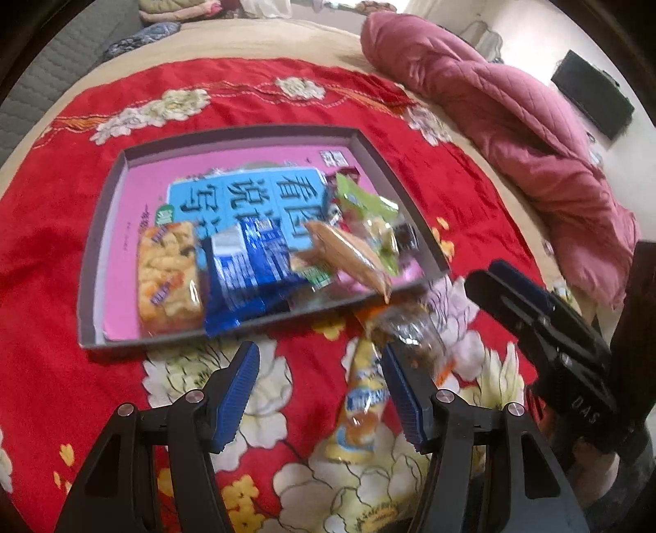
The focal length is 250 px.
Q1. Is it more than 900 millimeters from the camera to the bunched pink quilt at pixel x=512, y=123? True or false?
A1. false

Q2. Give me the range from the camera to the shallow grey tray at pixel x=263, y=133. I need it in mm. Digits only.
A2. 259

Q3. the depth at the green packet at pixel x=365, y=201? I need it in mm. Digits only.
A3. 234

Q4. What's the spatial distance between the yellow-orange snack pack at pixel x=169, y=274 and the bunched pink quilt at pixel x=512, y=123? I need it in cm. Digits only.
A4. 79.0

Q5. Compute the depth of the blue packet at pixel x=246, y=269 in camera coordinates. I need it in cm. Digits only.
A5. 14.6

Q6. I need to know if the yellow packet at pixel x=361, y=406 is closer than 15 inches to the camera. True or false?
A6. true

